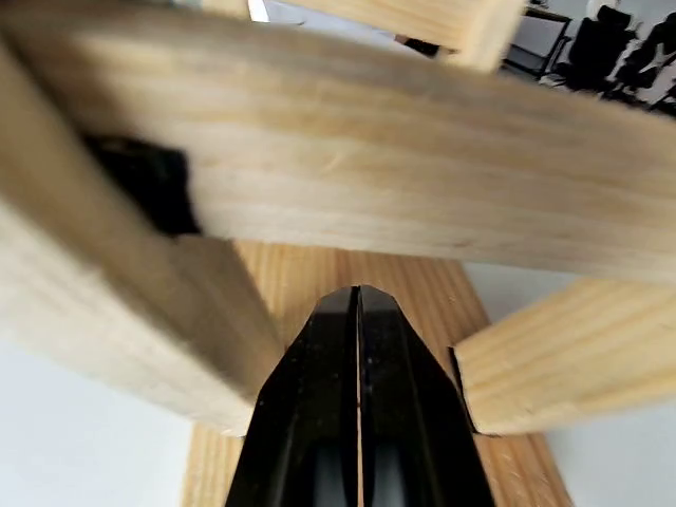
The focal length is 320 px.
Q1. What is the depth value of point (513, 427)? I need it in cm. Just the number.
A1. 13

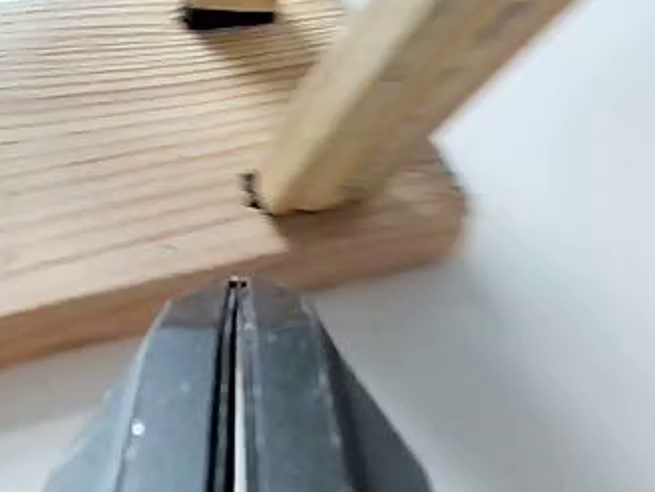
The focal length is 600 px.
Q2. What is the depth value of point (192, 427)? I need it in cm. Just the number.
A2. 6

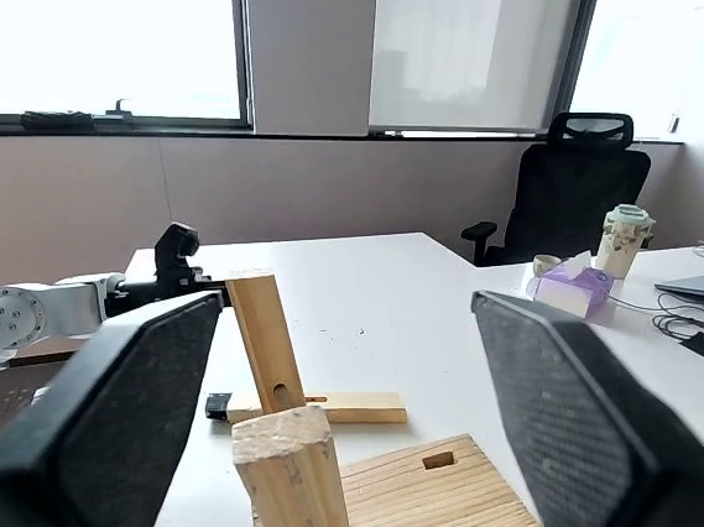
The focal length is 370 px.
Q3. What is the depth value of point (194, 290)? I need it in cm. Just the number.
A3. 36

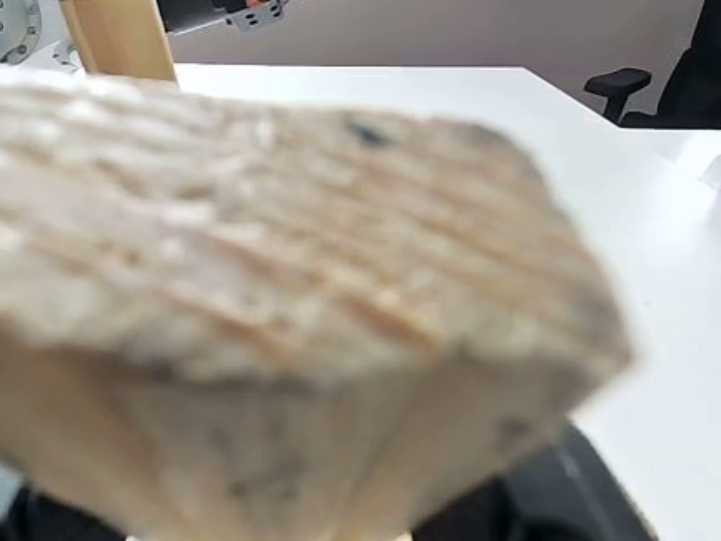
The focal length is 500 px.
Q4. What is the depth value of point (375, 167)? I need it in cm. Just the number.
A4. 5

